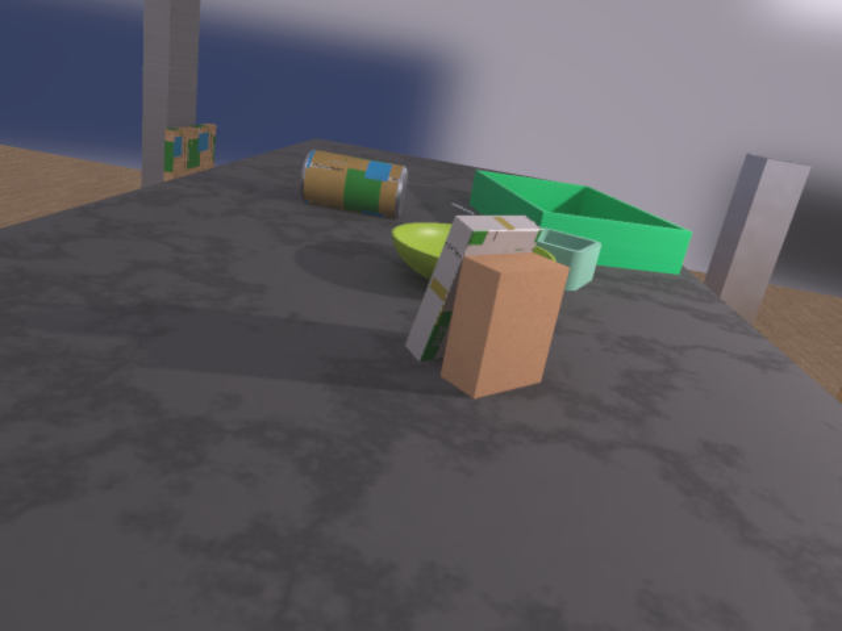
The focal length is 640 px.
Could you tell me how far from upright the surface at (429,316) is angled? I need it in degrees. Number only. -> 1
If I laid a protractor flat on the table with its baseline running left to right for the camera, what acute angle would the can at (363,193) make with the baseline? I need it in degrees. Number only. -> 5
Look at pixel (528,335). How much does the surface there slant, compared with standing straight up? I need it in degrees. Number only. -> 0
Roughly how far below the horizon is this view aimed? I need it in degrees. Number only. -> 20
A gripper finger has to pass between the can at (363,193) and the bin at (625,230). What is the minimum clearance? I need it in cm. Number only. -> 13.1
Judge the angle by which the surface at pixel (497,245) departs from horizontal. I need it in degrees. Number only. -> 75
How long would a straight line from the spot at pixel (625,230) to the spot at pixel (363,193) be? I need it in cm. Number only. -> 30.9
